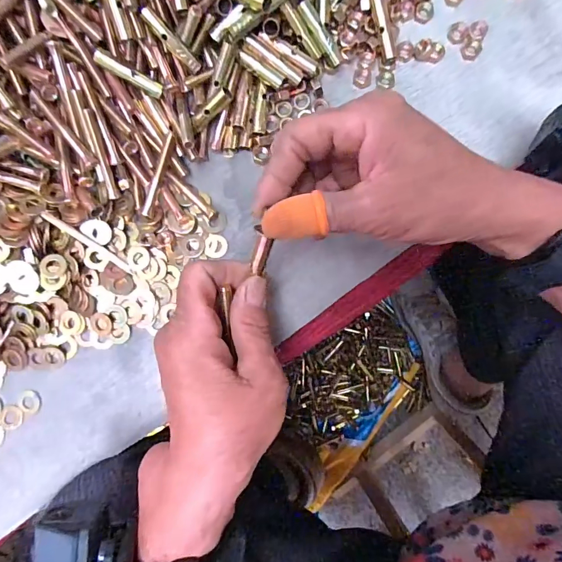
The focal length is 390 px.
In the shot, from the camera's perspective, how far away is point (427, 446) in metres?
0.69

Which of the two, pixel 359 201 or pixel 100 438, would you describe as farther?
pixel 100 438

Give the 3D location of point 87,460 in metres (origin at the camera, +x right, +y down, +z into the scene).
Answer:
(-0.131, 0.121, 0.268)

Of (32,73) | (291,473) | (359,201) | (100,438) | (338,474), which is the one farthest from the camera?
(338,474)

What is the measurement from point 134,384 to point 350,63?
0.27 m

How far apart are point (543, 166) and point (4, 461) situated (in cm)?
38.8

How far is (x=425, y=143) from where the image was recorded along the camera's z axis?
180 millimetres

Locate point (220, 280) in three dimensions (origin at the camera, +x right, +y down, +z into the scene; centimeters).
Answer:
(-3.4, 0.0, 22.4)

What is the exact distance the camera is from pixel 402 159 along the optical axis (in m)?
0.18

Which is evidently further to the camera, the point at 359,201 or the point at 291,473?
the point at 291,473

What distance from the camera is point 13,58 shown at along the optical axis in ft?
0.76

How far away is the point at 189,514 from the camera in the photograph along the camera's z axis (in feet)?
0.62

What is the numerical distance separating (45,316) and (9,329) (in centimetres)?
2.7

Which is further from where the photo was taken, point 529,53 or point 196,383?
point 529,53

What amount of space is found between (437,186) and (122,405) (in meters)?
0.24

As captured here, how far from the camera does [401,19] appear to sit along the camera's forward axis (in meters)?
0.28

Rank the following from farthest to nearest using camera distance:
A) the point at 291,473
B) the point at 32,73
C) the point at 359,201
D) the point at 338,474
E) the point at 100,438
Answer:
the point at 338,474 > the point at 291,473 > the point at 100,438 > the point at 32,73 > the point at 359,201

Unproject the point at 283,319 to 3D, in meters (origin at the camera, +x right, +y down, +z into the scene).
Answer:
(0.002, 0.026, 0.274)

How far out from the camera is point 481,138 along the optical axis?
26.5 cm

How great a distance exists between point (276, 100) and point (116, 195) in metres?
0.13

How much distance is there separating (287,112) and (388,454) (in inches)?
23.65

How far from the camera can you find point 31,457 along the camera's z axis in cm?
26.9

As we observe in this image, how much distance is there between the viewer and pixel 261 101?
0.891 feet
